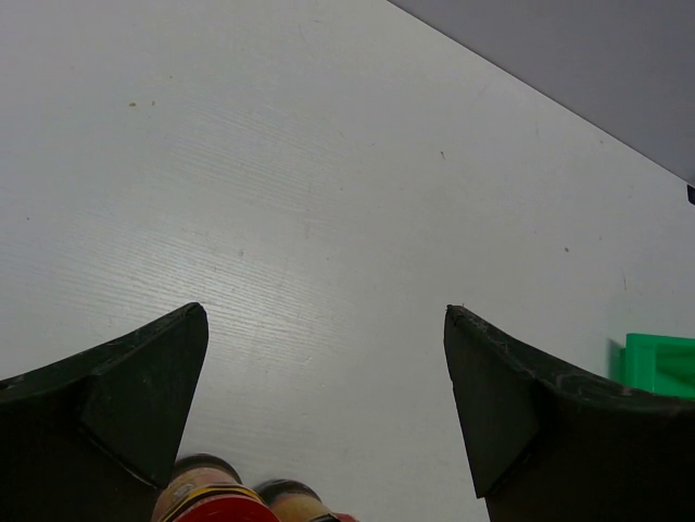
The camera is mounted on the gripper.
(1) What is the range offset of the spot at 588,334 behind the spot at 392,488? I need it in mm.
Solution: 145mm.
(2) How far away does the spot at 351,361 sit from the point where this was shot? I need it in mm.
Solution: 381mm.
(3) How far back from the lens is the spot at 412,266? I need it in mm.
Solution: 431mm.
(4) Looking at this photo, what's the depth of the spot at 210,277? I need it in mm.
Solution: 347mm.
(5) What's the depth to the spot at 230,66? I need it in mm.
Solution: 397mm.
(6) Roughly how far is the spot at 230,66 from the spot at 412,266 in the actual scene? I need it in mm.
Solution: 259mm.
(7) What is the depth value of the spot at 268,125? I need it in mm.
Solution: 400mm.
